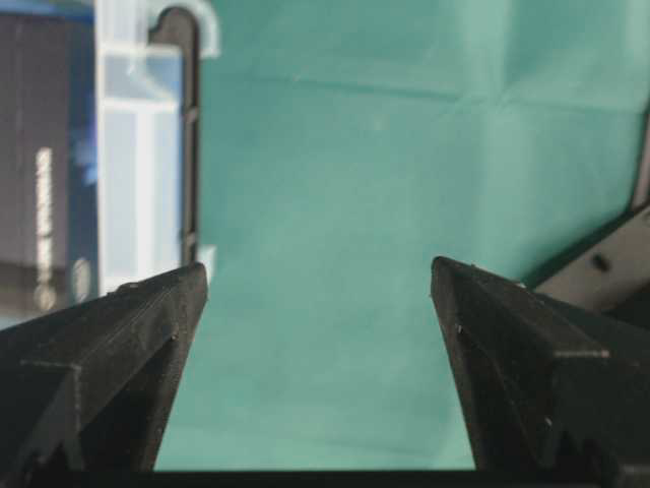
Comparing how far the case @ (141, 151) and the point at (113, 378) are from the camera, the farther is the case @ (141, 151).
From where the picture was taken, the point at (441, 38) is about 0.39 metres away.
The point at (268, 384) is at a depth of 0.44 metres.
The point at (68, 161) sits 0.29 metres from the camera.
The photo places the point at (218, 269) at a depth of 0.43 metres.
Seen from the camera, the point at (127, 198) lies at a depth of 0.25 metres.
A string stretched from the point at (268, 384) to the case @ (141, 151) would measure 0.23 metres.
